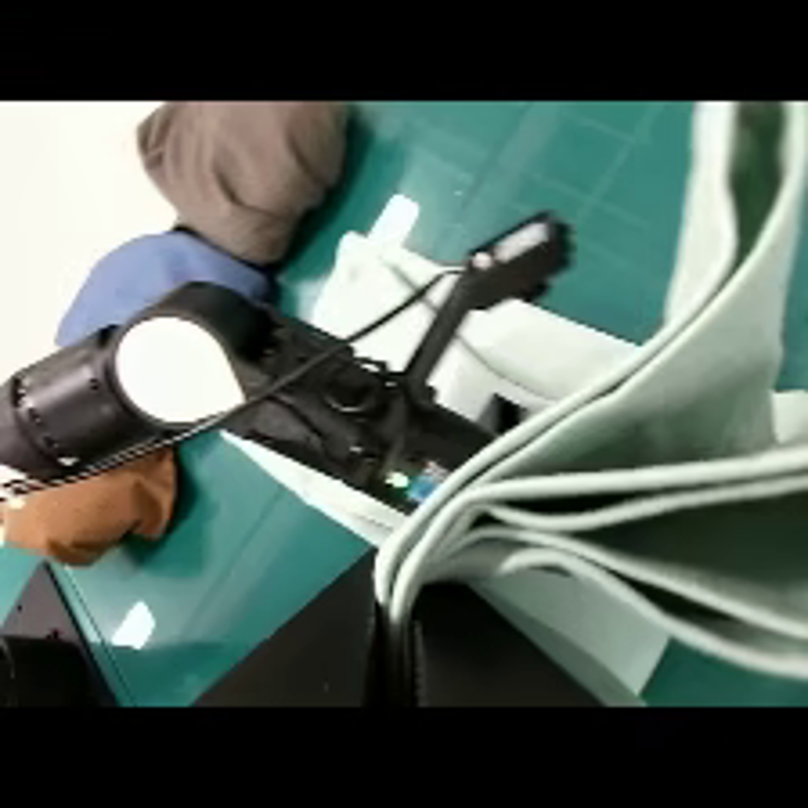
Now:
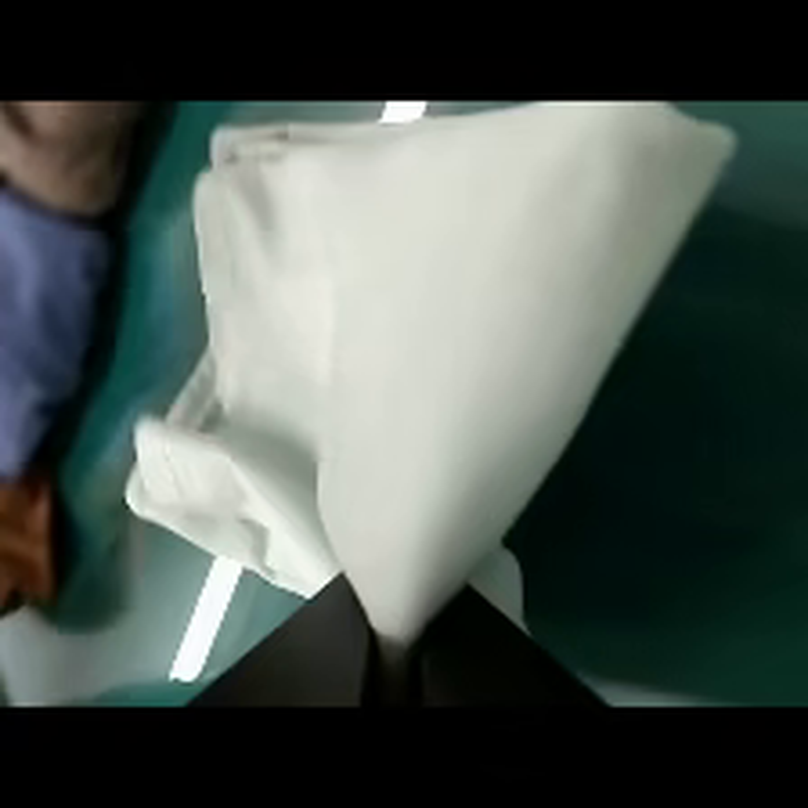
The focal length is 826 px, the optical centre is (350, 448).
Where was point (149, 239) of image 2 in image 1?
[311, 278]
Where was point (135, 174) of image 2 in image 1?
[309, 233]
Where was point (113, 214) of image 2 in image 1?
[284, 257]
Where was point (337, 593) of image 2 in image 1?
on the gripper
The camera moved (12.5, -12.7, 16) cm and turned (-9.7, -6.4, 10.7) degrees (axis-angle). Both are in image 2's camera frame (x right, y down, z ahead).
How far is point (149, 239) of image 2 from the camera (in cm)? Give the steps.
In image 1: (311, 278)
Lens distortion: small
Without the rotation = (311, 278) rotated by (9.7, 6.4, -10.7) degrees = (357, 129)
Disparity in x = 357 - 149 = 208 px
Pixels from centre = 357 - 350 = 7 px
Depth = (focal length · move right - pixels from centre · move ahead) / disparity = (826 · 12.5 - 7 · 16) / 208 = (10325 - 112) / 208 = 10213 / 208 = 49.1 cm
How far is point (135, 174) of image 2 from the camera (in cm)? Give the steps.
In image 1: (309, 233)
Lens distortion: small
Without the rotation = (309, 233) rotated by (9.7, 6.4, -10.7) degrees = (346, 80)
Disparity in x = 346 - 135 = 211 px
Pixels from centre = 346 - 350 = -4 px
Depth = (focal length · move right - pixels from centre · move ahead) / disparity = (826 · 12.5 - (-4) · 16) / 211 = (10325 - (-64)) / 211 = 10389 / 211 = 49.2 cm
